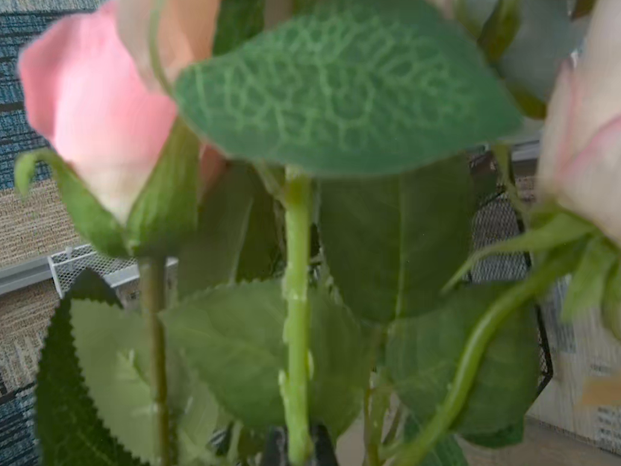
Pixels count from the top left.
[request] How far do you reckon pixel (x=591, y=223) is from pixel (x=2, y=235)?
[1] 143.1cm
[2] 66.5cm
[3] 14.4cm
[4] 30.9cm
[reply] 2
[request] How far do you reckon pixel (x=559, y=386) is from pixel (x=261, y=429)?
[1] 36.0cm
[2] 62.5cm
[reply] 2
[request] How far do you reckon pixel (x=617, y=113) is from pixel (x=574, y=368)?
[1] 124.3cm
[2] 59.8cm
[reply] 2
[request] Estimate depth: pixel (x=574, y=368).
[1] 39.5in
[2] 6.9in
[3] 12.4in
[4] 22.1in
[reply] 4
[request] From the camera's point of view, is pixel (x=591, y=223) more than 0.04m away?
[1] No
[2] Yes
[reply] 2
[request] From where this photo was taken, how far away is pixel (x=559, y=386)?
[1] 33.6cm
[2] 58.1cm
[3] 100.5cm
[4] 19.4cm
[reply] 2
